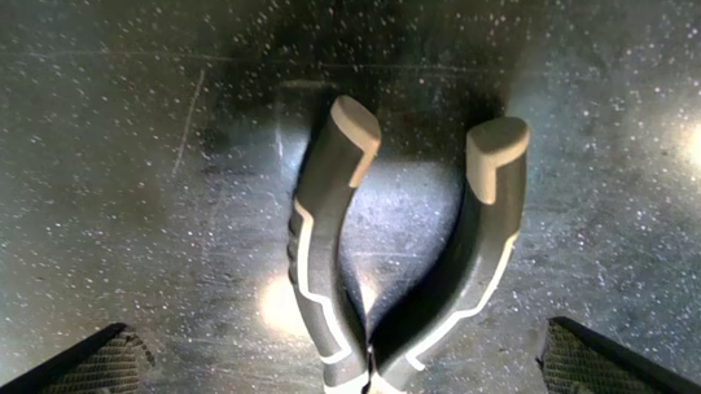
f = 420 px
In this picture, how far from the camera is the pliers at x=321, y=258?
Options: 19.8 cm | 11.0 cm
11.0 cm
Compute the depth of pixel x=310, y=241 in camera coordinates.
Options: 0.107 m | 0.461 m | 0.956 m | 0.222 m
0.107 m
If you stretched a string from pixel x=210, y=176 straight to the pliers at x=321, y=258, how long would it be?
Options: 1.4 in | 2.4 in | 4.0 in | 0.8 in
1.4 in
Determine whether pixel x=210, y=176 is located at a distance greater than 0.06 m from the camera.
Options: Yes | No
Yes
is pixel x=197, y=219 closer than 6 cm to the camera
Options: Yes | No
No
